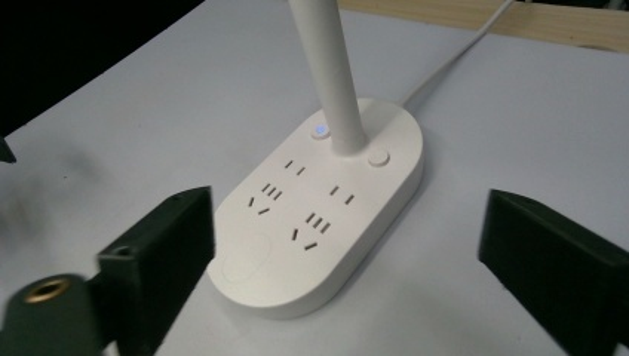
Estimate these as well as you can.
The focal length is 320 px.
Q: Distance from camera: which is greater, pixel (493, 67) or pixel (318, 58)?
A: Pixel (493, 67)
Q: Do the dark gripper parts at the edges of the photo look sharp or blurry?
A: They look blurry
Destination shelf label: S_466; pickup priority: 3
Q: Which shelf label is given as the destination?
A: The destination shelf label is S_466.
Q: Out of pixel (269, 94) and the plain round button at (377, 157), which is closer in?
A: The plain round button at (377, 157)
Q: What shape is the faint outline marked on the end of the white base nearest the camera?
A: Circle
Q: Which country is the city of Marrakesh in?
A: Marrakesh is in Morocco.
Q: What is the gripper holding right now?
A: Nothing, it is empty
